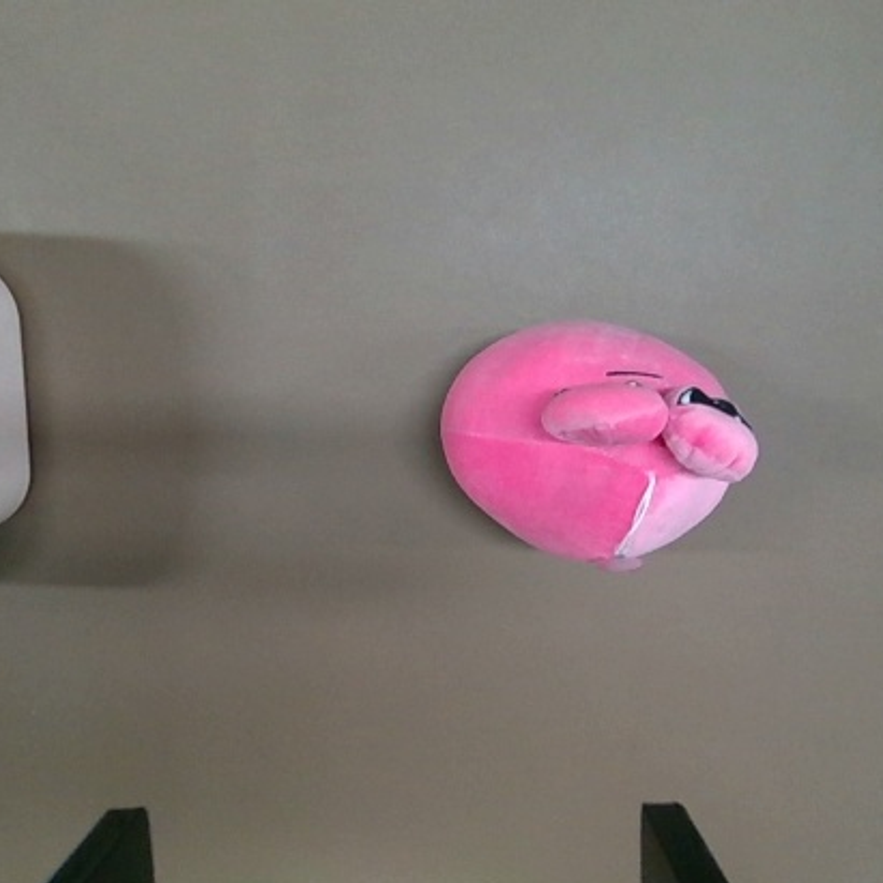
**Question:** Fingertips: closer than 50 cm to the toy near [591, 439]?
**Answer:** yes

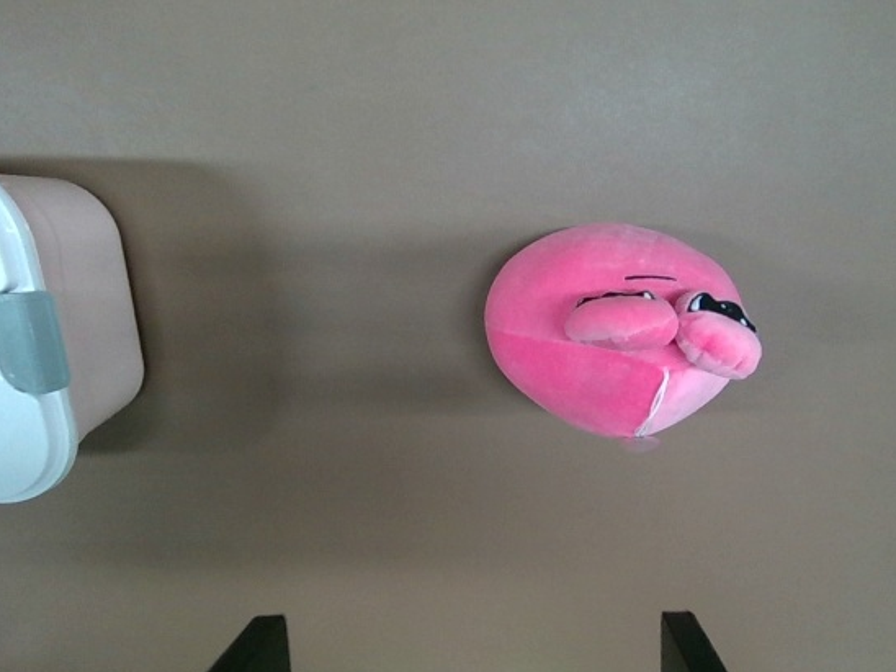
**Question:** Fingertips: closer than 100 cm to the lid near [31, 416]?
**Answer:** yes

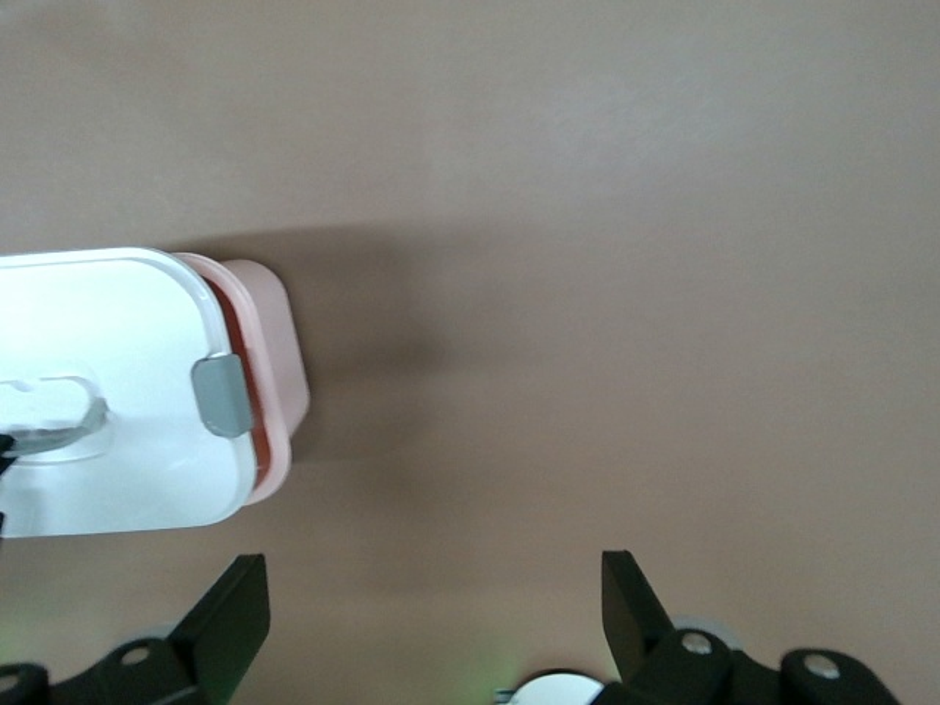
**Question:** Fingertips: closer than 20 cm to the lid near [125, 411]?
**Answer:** no

